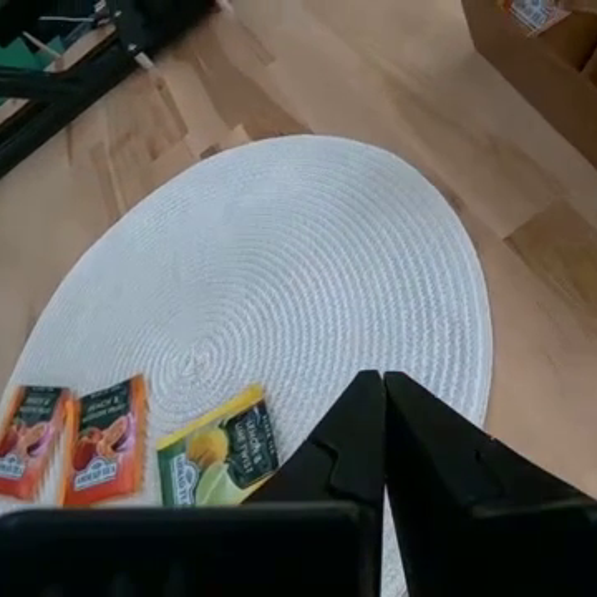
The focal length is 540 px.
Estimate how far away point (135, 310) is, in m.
0.386
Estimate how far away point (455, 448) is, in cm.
7.1
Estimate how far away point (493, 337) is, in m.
0.258
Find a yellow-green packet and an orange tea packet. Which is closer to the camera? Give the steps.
Yellow-green packet: pixel (216, 455), depth ≈ 29.0 cm
Orange tea packet: pixel (14, 470), depth ≈ 35.5 cm
Depths: 29.0 < 35.5
Closer to the camera: yellow-green packet
